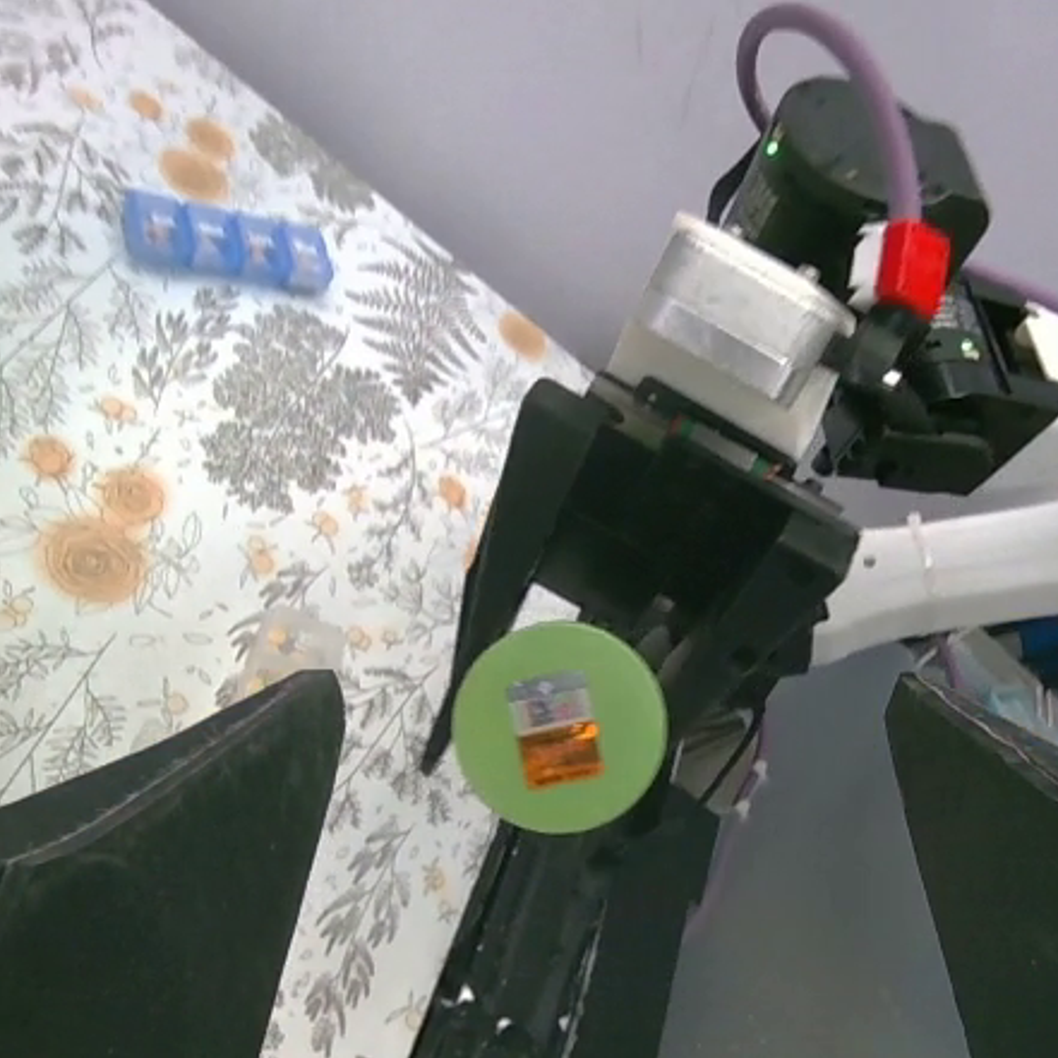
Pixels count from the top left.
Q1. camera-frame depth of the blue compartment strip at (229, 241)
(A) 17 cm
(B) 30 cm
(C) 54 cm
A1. (C)

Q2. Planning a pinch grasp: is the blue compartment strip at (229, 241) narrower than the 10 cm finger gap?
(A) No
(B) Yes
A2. (B)

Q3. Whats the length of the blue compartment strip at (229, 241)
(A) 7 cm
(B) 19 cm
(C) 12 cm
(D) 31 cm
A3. (C)

